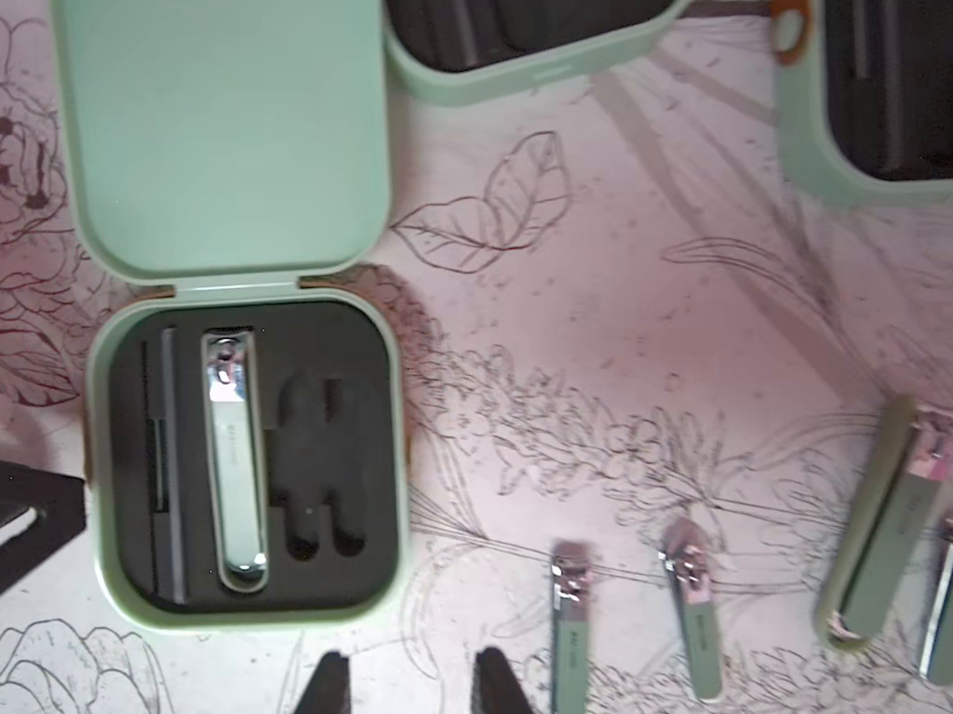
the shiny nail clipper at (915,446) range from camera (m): 0.186
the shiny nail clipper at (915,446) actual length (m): 0.085
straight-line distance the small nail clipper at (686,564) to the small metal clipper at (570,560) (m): 0.039
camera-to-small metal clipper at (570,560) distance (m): 0.198
